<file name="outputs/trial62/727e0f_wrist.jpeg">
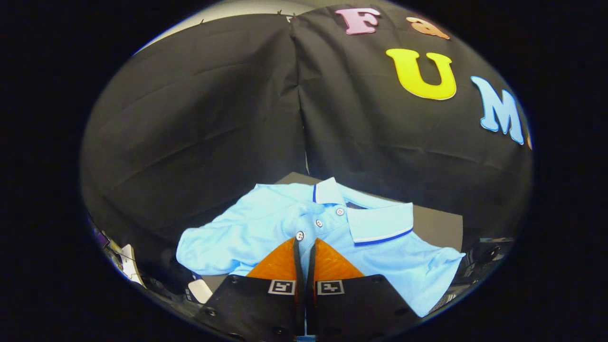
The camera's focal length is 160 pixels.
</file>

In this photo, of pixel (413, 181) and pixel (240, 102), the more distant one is pixel (413, 181).
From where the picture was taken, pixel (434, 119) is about 45.2 centimetres away.
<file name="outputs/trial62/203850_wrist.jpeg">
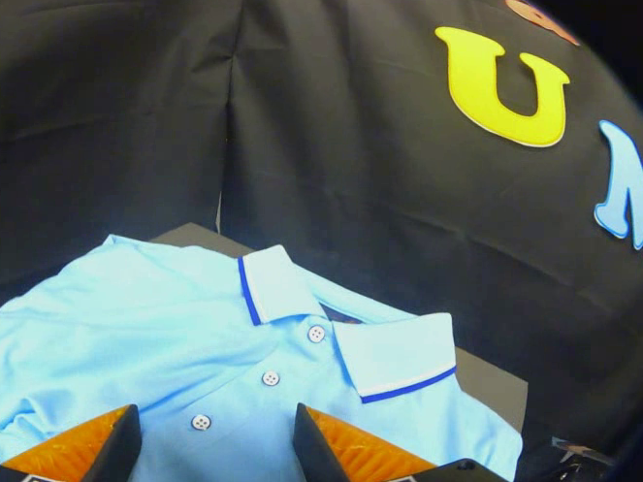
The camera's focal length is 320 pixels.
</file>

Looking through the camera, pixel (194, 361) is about 15.7 centimetres away.
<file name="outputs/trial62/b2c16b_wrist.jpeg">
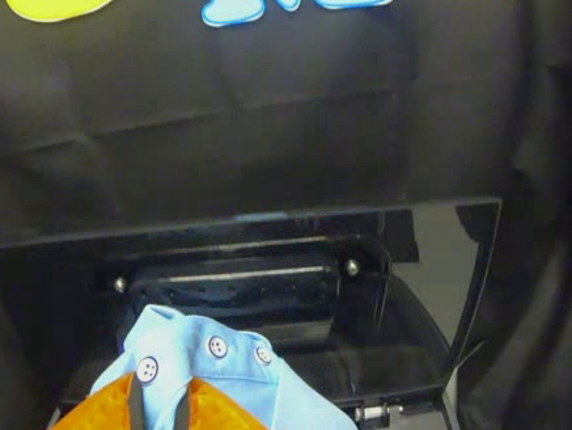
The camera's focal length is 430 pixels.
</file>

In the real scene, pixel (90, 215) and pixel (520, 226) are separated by 97.7 centimetres, point to point.
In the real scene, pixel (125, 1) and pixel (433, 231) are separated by 71.1 centimetres, point to point.
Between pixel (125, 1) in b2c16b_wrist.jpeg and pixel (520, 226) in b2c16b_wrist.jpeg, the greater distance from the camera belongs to pixel (520, 226) in b2c16b_wrist.jpeg.
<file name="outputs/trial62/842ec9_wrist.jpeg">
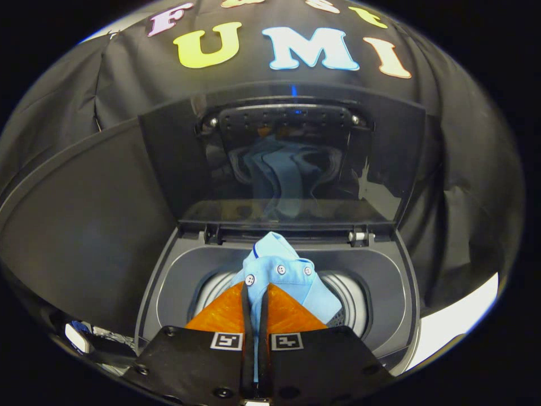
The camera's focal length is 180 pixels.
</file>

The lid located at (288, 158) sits 20.9 centimetres from the camera.
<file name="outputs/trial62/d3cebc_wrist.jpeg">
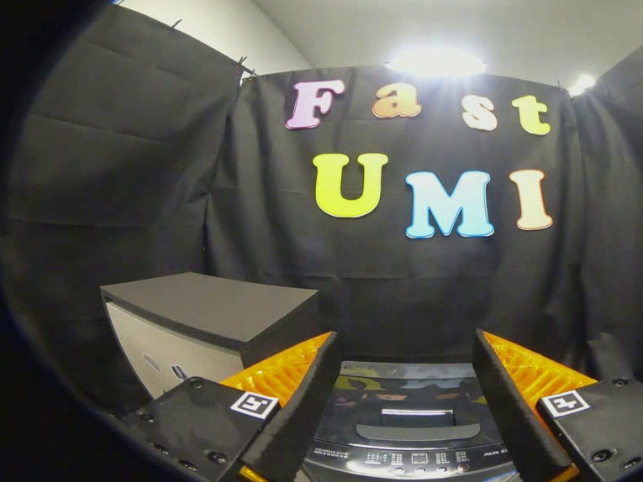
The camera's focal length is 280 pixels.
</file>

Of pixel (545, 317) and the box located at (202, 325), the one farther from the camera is pixel (545, 317).
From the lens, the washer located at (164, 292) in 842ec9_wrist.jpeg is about 20.5 centimetres away.
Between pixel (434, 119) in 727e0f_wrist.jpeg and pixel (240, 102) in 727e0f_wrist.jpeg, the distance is 82.2 centimetres.
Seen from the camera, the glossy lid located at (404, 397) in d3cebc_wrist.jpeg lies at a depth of 45.8 centimetres.
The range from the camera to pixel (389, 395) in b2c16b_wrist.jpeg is 34.0 centimetres.
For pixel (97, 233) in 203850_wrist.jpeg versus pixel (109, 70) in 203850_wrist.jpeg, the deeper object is pixel (97, 233) in 203850_wrist.jpeg.
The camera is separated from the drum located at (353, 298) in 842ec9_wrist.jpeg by 21.6 centimetres.
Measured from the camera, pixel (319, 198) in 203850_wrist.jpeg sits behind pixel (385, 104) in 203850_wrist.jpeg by 11.8 centimetres.
